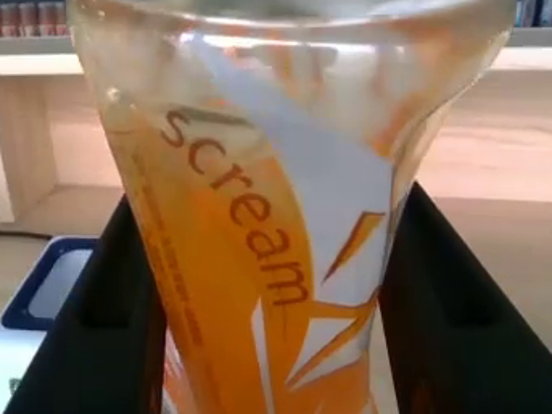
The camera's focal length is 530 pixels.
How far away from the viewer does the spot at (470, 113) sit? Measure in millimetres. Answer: 567 millimetres, roughly.
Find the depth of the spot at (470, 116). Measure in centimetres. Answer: Estimated at 56.9 centimetres.
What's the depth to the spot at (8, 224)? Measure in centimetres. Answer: I'd estimate 54.2 centimetres.
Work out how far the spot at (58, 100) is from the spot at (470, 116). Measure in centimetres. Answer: That's roughly 46.3 centimetres.
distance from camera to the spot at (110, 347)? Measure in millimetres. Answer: Its depth is about 77 millimetres.
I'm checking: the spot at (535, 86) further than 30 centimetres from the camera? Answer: yes
